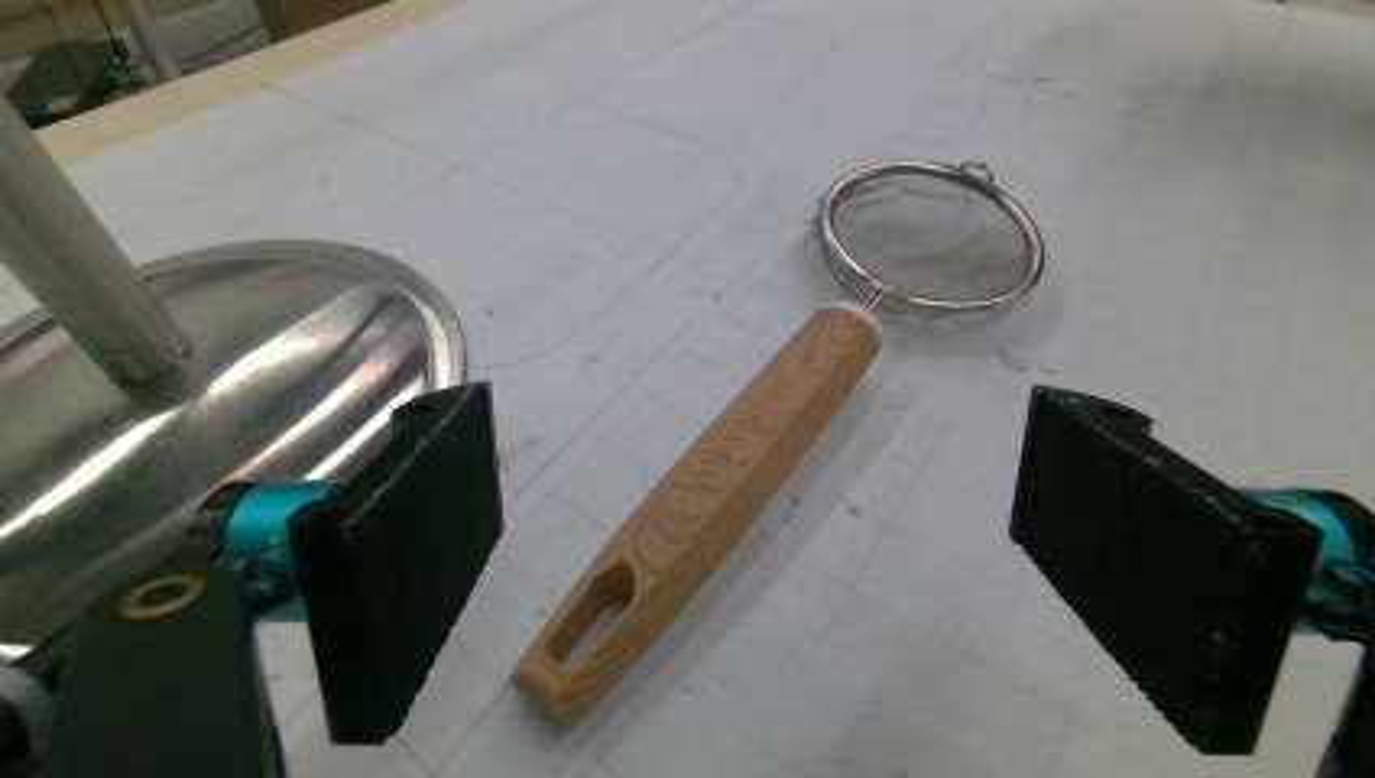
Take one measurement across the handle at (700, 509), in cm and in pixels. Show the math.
Actual span ≈ 2.2 cm
Edge pixels: (662, 477), (739, 542)
Span in the image = √((739 - 662)² + (542 - 477)²) = 101 px
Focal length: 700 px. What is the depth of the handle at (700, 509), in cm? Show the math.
Depth = focal length × actual span / span in the image = 700 × 2.2 / 101 = 15.2 cm
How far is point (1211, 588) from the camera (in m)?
0.068
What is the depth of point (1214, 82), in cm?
33.4
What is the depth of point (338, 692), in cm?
5.9
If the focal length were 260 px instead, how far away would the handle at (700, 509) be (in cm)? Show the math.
Depth = focal length × actual span / span in the image = 260 × 2.2 / 101 = 5.7 cm
